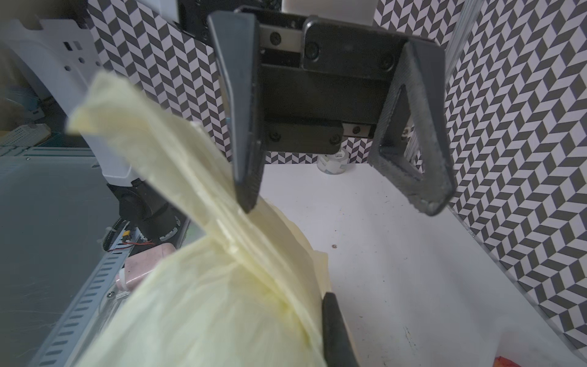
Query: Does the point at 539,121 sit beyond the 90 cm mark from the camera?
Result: no
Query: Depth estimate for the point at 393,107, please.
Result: It's about 11.3 cm away.
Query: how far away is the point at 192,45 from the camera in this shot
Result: 51.7 cm.
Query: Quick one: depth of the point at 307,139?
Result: Somewhere near 12.9 cm.
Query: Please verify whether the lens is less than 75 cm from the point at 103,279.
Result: yes
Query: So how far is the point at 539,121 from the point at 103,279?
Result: That's roughly 88.8 cm.
